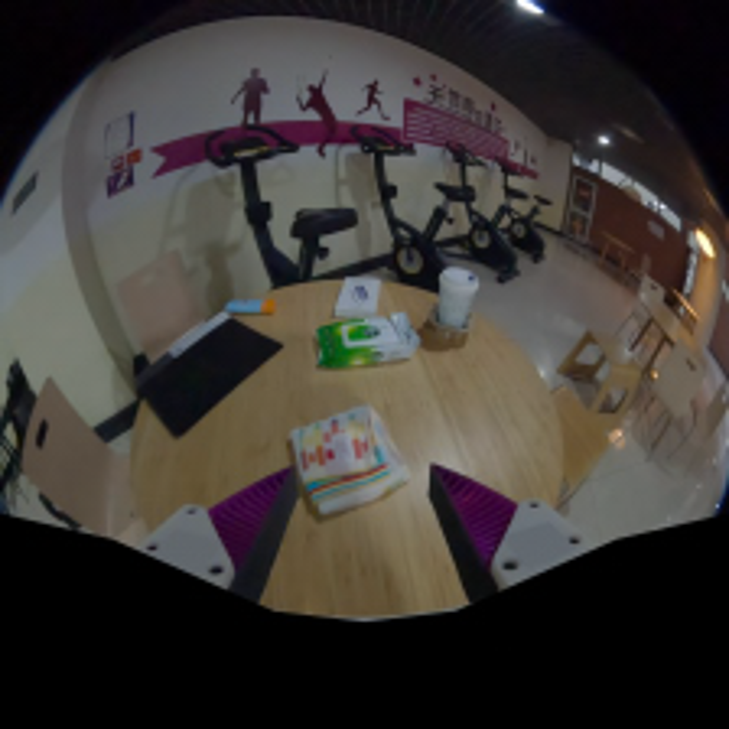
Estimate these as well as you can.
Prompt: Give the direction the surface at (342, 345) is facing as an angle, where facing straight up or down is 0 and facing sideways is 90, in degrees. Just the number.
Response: 14

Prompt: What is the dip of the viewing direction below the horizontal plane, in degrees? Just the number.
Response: 43

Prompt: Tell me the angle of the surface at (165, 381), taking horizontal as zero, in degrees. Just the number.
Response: 4

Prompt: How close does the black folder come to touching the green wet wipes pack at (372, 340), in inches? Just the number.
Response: 3.4

